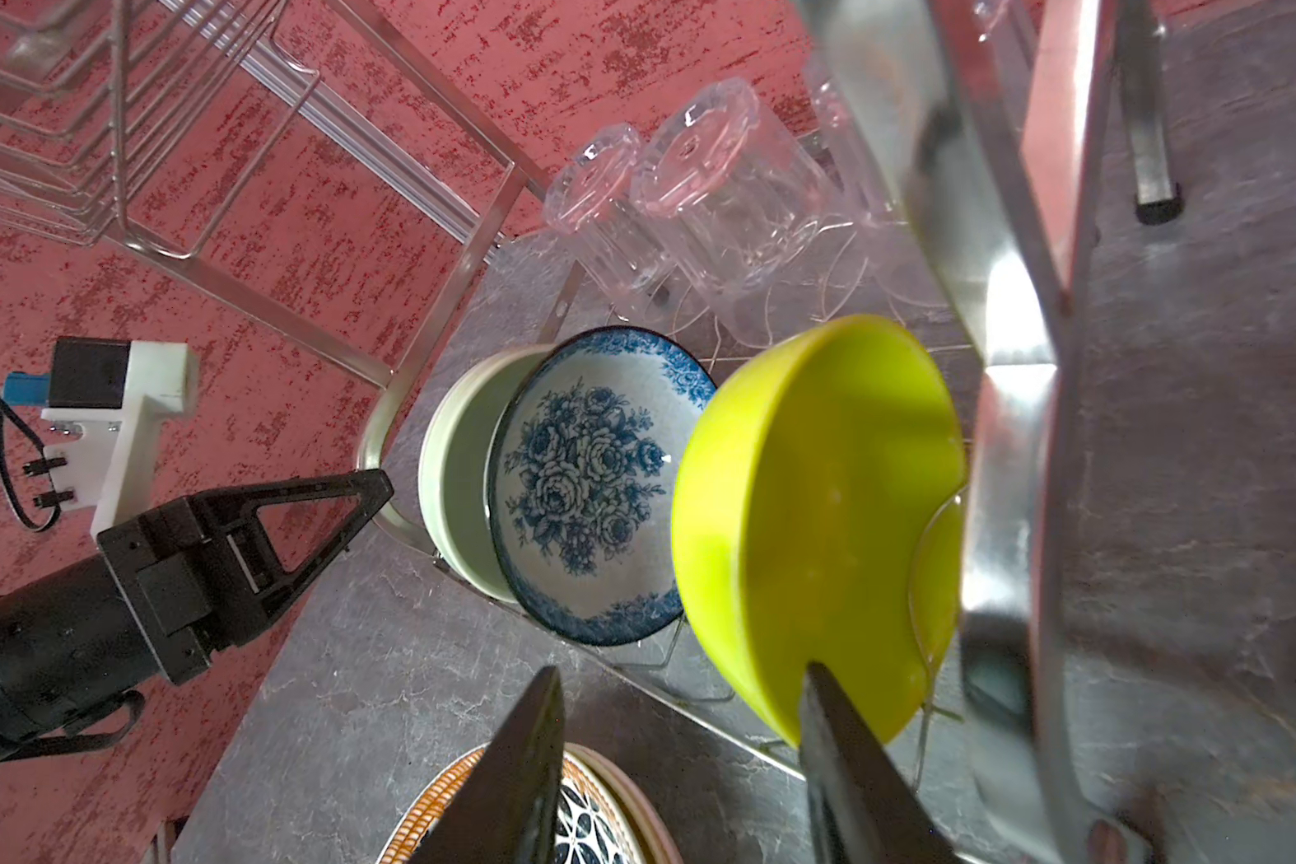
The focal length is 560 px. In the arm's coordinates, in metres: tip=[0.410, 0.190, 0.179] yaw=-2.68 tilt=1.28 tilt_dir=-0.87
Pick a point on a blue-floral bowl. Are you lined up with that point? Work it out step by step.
Blue-floral bowl: pixel (596, 425)
Where the gripper would land if it went straight down: (967, 806)
Error right in the picture ~ -0.091 m
Error up in the picture ~ 0.137 m
Picture right, in the arm's axes = (cos(yaw), sin(yaw)) = (cos(-2.68), sin(-2.68)) = (-0.895, -0.445)
Picture up, in the arm's axes = (-sin(yaw), cos(yaw)) = (0.445, -0.895)
Move = error right * picture right + error up * picture up = -0.091 * (-0.895, -0.445) + 0.137 * (0.445, -0.895) = (0.142, -0.082) m
Goal = tip + move = (0.410, 0.190) + (0.142, -0.082) = (0.552, 0.108) m
Distance to move = sqrt(0.142**2 + (-0.082)**2) = 0.164 m
Lined up (within 0.02 m)? 0.164 >= 0.02, so no
